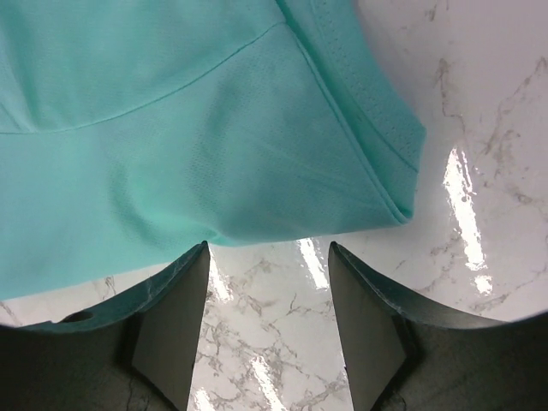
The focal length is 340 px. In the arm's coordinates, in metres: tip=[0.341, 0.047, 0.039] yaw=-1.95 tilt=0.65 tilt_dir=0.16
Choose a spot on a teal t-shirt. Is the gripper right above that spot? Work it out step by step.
Teal t-shirt: pixel (168, 124)
Where the gripper would land: (281, 238)
Gap right in the image ~ -0.059 m
Gap up in the image ~ 0.053 m
Image right, in the arm's axes = (cos(yaw), sin(yaw)) = (cos(-1.95), sin(-1.95)) = (-0.370, -0.929)
Image up, in the arm's axes = (-sin(yaw), cos(yaw)) = (0.929, -0.370)
Move = gap right * image right + gap up * image up = -0.059 * (-0.370, -0.929) + 0.053 * (0.929, -0.370) = (0.071, 0.035) m
Goal = tip + move = (0.341, 0.047) + (0.071, 0.035) = (0.412, 0.082) m
Distance to move = sqrt(0.071**2 + 0.035**2) = 0.079 m
Lined up (within 0.02 m)? 0.079 >= 0.02, so no
